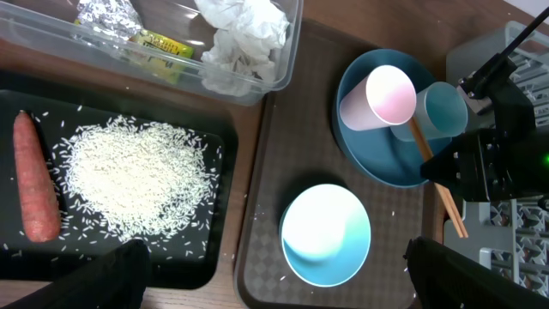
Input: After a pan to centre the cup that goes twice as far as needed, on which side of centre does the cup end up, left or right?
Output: left
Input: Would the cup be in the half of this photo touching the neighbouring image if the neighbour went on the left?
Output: no
